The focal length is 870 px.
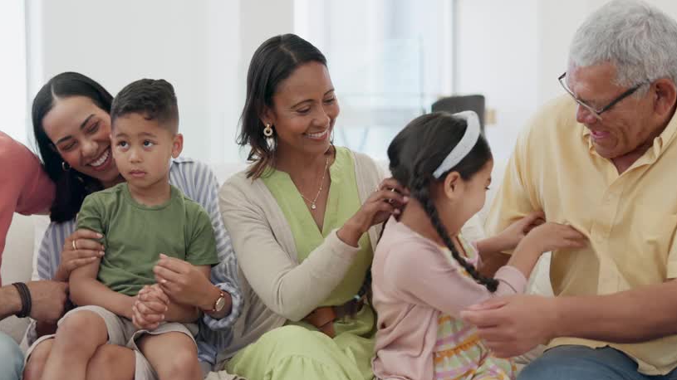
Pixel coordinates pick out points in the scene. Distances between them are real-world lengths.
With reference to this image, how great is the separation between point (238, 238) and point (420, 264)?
499mm

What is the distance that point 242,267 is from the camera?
204cm

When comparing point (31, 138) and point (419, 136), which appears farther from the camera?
point (31, 138)

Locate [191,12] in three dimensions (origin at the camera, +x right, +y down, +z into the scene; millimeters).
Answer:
(-870, -1053, 5163)

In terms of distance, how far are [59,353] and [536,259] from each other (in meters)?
1.01

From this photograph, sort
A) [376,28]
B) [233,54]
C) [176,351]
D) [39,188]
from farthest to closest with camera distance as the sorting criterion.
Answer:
[376,28] > [233,54] > [39,188] > [176,351]

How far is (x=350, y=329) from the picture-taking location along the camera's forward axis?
2083mm

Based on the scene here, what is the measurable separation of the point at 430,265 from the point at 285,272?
377 mm

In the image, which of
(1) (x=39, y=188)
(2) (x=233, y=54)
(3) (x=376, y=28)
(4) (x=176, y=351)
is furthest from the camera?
(3) (x=376, y=28)

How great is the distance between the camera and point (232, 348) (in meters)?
2.12

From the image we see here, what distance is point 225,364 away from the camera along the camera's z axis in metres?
2.07

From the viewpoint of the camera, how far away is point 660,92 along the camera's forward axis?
183cm

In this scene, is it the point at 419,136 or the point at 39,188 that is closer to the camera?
the point at 419,136

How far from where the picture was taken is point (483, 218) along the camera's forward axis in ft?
8.30

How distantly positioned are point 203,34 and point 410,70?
1424 millimetres

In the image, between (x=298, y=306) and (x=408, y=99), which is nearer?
(x=298, y=306)

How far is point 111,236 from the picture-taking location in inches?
78.5

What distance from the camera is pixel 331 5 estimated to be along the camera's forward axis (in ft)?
18.1

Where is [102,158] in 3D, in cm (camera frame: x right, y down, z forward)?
(-58, -8, 212)

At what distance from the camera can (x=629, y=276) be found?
1.88 meters

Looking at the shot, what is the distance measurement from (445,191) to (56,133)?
3.17 feet

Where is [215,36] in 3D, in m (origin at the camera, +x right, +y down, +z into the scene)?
(-0.71, -0.89, 5.05)

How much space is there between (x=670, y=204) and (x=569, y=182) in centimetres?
22
